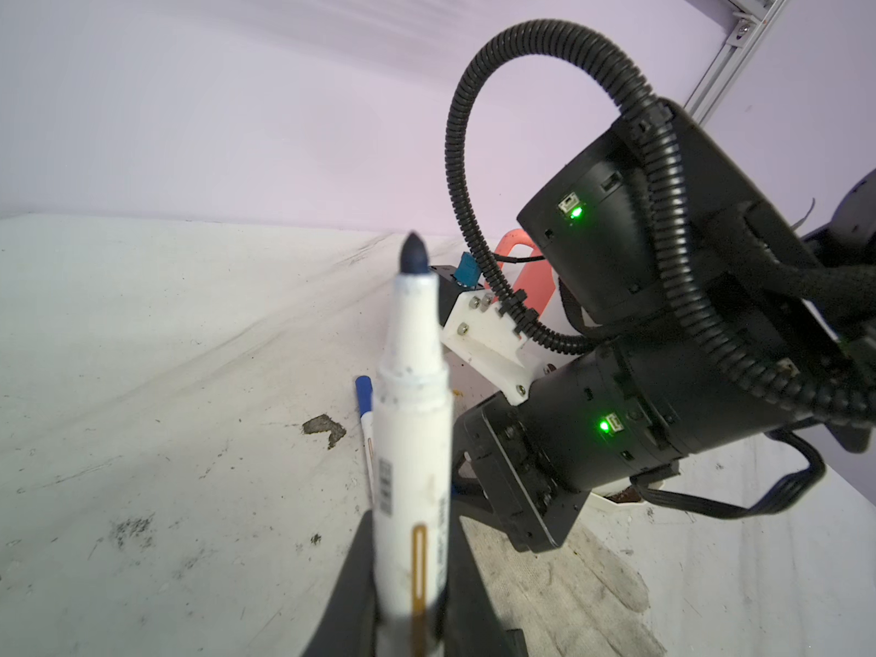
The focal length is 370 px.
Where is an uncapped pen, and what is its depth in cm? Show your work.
Location: (411, 444)
Opposite edges: (371, 444), (452, 445)
Size in pixels = √((452 - 371)² + (445 - 444)²) = 81 px
Actual size ≈ 1.2 cm
Depth = focal length · actual size / size in pixels = 370 · 1.2 / 81 = 5.5 cm
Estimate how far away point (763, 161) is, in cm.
53.4
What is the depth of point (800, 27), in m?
0.49
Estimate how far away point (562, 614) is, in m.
0.23
